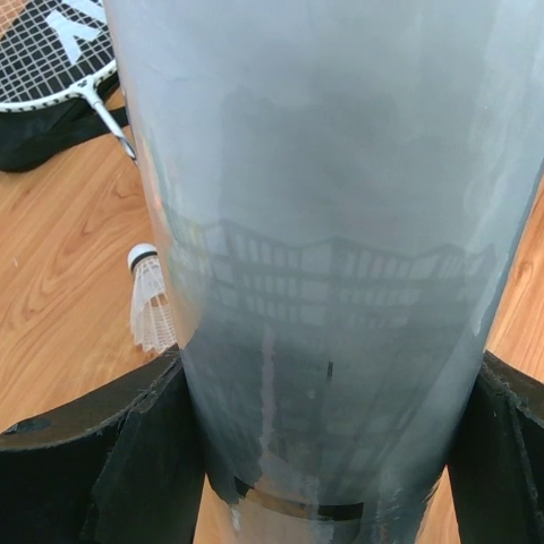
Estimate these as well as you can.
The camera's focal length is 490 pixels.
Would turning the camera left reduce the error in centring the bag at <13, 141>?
yes
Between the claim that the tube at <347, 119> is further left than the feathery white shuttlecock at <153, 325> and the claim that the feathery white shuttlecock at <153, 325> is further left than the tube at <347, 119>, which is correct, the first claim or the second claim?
the second claim
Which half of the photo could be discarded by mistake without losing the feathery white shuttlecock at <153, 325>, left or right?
right
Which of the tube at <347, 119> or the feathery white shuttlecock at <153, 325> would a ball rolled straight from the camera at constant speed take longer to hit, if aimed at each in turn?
the feathery white shuttlecock
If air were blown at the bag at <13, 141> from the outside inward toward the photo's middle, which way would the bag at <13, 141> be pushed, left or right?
right
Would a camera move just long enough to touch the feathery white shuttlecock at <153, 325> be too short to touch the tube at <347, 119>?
no
